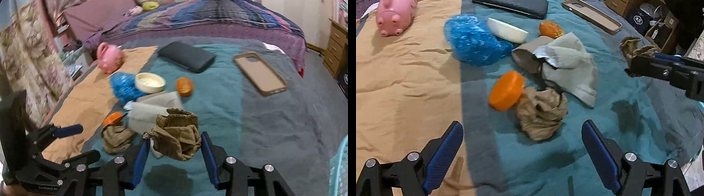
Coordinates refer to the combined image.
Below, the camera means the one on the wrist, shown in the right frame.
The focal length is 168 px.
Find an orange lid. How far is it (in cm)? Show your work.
Position in the image: (506, 90)
Edge pixels: (494, 109), (520, 74)
Apparent size = √((520 - 494)² + (109 - 74)²) = 44 px
Real size ≈ 4.0 cm
Distance from the camera = focal length × real size / apparent size = 168 × 4.0 / 44 = 15.3 cm
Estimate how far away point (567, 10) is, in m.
0.35
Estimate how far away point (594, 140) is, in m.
0.09
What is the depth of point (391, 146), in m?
0.11
